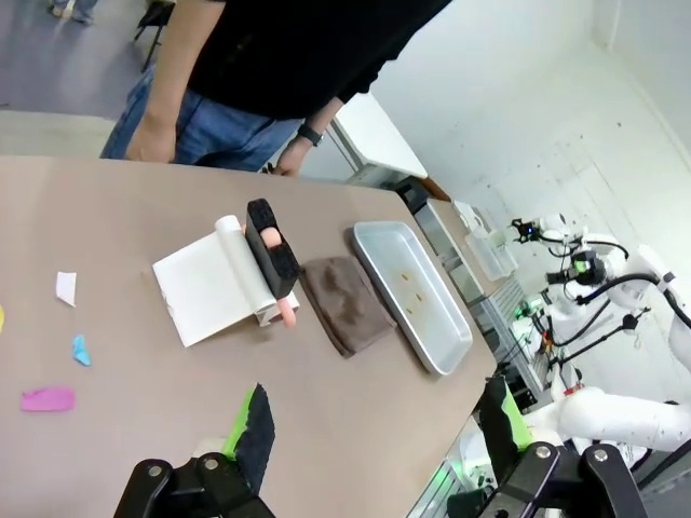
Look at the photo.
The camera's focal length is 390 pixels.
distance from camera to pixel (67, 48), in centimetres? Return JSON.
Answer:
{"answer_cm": 141.3}
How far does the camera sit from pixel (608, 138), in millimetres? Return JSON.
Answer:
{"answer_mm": 2831}
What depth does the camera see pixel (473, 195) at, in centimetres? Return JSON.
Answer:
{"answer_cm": 356.5}
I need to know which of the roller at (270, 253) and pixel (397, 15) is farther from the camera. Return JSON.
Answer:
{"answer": "pixel (397, 15)"}
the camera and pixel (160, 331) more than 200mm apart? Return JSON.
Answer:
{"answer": true}
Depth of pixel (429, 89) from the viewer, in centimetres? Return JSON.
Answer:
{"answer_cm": 291.5}
